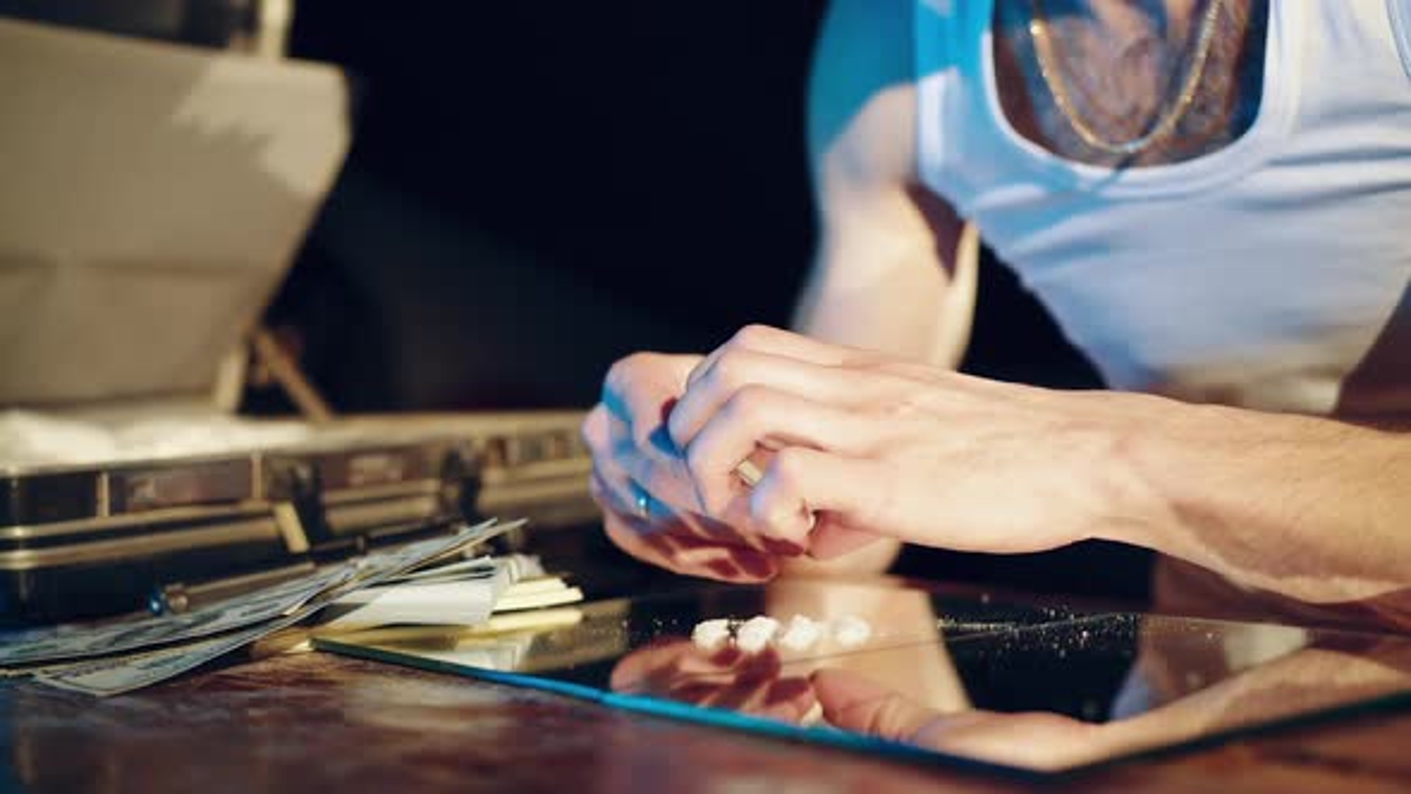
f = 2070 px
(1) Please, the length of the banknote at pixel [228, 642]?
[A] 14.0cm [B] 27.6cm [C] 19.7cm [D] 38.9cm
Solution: A
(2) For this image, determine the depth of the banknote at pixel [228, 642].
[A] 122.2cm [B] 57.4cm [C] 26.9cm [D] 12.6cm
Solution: B
